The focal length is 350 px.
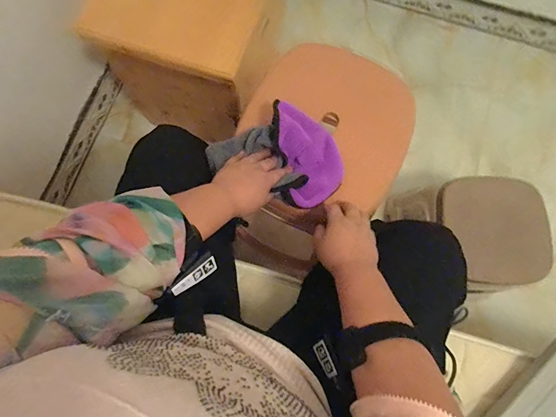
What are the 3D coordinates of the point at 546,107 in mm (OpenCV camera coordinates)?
(889, -335, 1155)

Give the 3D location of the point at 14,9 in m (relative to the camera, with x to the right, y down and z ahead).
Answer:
(-0.455, -0.342, 0.599)

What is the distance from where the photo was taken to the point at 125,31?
87.7 centimetres

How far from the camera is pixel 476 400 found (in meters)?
0.525

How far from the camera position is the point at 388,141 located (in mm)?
604

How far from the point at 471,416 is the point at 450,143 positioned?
0.859 metres

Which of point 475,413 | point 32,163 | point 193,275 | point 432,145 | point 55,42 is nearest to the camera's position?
point 193,275

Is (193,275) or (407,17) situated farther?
(407,17)

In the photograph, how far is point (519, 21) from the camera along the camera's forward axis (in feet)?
3.812

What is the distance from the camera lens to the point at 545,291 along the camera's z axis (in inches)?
41.80

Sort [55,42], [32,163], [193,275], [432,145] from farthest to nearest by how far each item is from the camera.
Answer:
[432,145] → [32,163] → [55,42] → [193,275]

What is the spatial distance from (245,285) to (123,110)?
84.7cm

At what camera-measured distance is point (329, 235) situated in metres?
0.456

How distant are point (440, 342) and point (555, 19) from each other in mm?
1256

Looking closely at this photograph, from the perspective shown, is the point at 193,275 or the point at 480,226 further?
the point at 480,226

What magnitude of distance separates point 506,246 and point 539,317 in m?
0.453

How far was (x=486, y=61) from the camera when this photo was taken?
116.4 centimetres

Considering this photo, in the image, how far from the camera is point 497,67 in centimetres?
116.2

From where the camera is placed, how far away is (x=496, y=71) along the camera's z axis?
3.806 feet

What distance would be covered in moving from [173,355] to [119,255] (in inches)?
3.75

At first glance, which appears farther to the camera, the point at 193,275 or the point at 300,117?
the point at 300,117

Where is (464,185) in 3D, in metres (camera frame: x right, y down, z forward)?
(0.426, -0.051, 0.795)

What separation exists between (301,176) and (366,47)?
2.747ft
